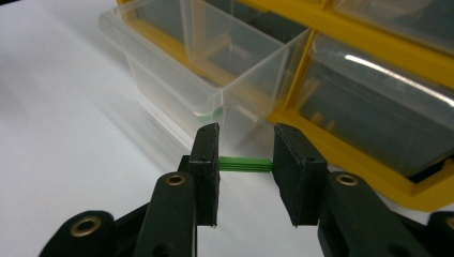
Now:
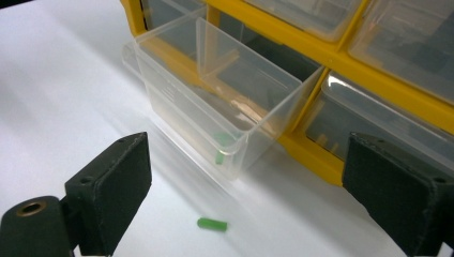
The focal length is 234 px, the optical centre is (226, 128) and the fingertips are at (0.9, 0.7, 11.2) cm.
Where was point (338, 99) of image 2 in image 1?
[326, 62]
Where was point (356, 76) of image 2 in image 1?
[342, 34]
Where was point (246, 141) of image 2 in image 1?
[222, 101]
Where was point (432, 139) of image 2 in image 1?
[430, 98]
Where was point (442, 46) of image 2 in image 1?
out of view
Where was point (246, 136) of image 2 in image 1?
[220, 93]
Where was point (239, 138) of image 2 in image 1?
[212, 95]
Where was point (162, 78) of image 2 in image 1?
[136, 43]
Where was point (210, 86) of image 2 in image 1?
[200, 68]
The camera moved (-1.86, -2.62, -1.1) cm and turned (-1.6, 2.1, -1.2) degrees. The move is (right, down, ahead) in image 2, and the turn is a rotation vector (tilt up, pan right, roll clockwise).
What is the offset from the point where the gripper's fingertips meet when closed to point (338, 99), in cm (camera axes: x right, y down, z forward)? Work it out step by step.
Same point in image 1: (326, 62)
Lens distortion: small
Corrected for the turn = (326, 62) rotated by (1.6, -2.1, 1.2) degrees = (318, 58)
Parallax in y = 58 - 99 = -41 px
Pixels from centre = 58 - 128 = -70 px
Depth = (focal length * move down - pixels from centre * move ahead) / parallax = (234 * (-2.62) - (-70) * (-1.1)) / (-41) = (-613.08 - 77) / (-41) = -690.08 / (-41) = 16.8 cm
Right of the camera = (x - centre x) * depth / focal length = (338 - 226) * 16.8 / 234 = 8.0 cm
Down from the camera = (y - centre y) * depth / focal length = (99 - 128) * 16.8 / 234 = -2.1 cm
From the fingertips = (right, down, depth) - fingertips = (8.0, -2.1, 16.8) - (0.9, 0.7, 11.2) = (7.1, -2.8, 5.6) cm
Between the fingers? no
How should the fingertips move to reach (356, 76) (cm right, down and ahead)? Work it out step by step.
Same point in image 1: (342, 34)
Lens distortion: small
Corrected for the turn = (342, 34) rotated by (1.6, -2.1, 1.2) degrees = (335, 30)
Parallax in y = 30 - 76 = -46 px
Pixels from centre = 30 - 128 = -98 px
Depth = (focal length * move down - pixels from centre * move ahead) / parallax = (234 * (-2.62) - (-98) * (-1.1)) / (-46) = (-613.08 - 107.8) / (-46) = -720.88 / (-46) = 15.7 cm
Right of the camera = (x - centre x) * depth / focal length = (356 - 226) * 15.7 / 234 = 8.7 cm
Down from the camera = (y - centre y) * depth / focal length = (76 - 128) * 15.7 / 234 = -3.5 cm
From the fingertips = (right, down, depth) - fingertips = (8.7, -3.5, 15.7) - (0.9, 0.7, 11.2) = (7.8, -4.2, 4.5) cm
Between the fingers? no
